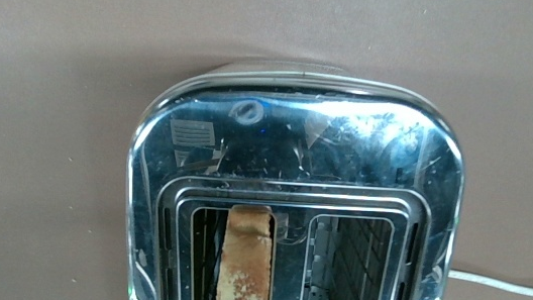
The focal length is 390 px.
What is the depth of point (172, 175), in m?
0.165
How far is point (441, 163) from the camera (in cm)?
16.0
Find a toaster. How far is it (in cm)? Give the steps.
Position in the image: (351, 161)
Endpoints: (127, 214), (453, 239)
Size in pixels = √((453 - 127)² + (239 - 214)²) = 327 px
Real size ≈ 14.6 cm
Depth = focal length × real size / size in pixels = 390 × 14.6 / 327 = 17.4 cm
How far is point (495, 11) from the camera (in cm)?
30.5
